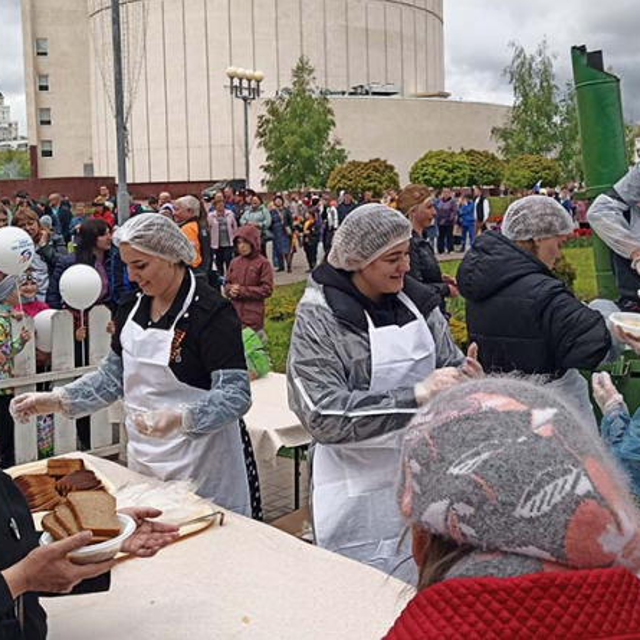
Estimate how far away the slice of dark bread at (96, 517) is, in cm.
246.1
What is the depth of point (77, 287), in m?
5.758
